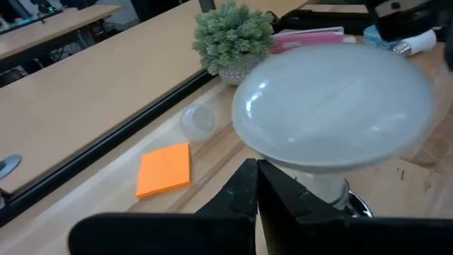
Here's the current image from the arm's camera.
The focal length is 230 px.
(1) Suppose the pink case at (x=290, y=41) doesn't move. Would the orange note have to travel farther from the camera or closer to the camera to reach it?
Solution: Farther.
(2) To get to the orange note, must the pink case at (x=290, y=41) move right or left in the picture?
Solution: Left.
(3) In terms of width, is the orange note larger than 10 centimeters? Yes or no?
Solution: No.
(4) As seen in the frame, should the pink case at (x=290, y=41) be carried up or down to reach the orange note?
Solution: Down.
